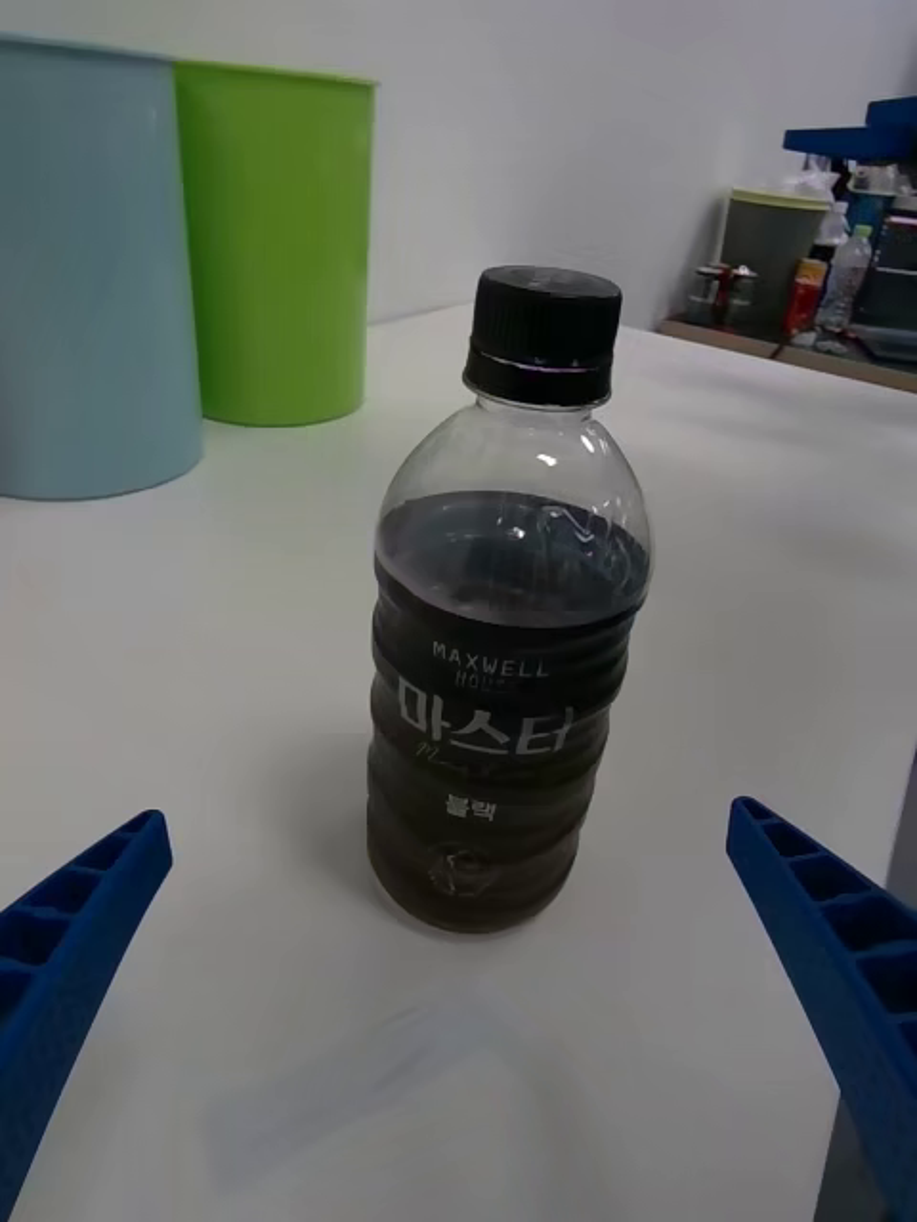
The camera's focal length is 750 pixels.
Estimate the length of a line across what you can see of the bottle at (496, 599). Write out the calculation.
True size ≈ 6.2 cm
Endpoints: (379, 596), (641, 603)
Apparent size = √((641 − 379)² + (603 − 596)²) = 262 px
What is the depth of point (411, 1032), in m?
0.202
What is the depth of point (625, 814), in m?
0.272
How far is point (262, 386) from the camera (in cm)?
54.6
